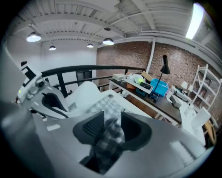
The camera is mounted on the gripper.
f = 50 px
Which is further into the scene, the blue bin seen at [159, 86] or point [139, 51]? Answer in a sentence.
Between the blue bin seen at [159, 86] and point [139, 51], the object deeper in the scene is point [139, 51].
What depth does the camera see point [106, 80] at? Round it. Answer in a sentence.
From the lens, point [106, 80] is about 5.1 meters away.
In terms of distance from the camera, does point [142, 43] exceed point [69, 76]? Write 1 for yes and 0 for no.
0
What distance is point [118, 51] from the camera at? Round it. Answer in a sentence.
The distance from the camera to point [118, 51] is 3.3 meters.
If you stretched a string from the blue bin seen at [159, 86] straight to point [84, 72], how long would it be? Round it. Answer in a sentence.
A straight line from the blue bin seen at [159, 86] to point [84, 72] would be 6.5 meters long.
